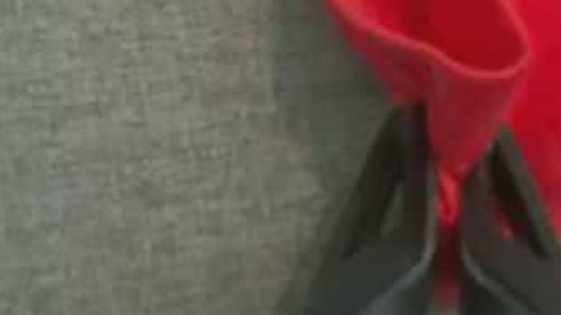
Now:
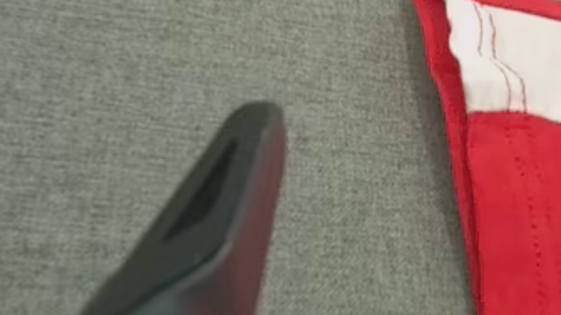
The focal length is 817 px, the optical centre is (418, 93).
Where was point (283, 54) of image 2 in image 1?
out of view
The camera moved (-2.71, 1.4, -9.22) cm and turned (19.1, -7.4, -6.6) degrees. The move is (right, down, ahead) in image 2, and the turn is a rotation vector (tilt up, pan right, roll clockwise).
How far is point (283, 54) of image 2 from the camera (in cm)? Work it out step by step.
Match in image 1: out of view, so can't triangulate
Estimated depth ≈ 19.4 cm
